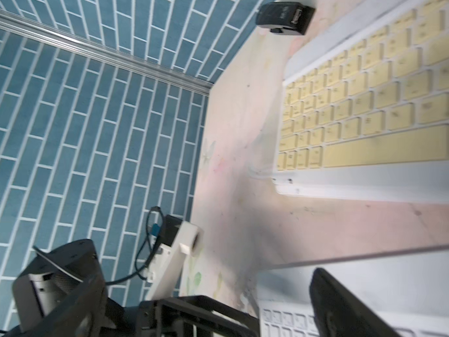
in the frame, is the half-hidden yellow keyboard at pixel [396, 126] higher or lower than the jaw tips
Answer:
higher
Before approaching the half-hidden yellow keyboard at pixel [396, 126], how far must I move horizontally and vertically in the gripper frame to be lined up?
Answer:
right: 12.1cm, up: 4.0cm
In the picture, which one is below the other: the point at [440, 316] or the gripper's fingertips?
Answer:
the point at [440, 316]
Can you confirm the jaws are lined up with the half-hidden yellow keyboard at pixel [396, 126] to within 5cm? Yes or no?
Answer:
no
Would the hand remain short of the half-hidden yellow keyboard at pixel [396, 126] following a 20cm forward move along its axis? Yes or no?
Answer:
no
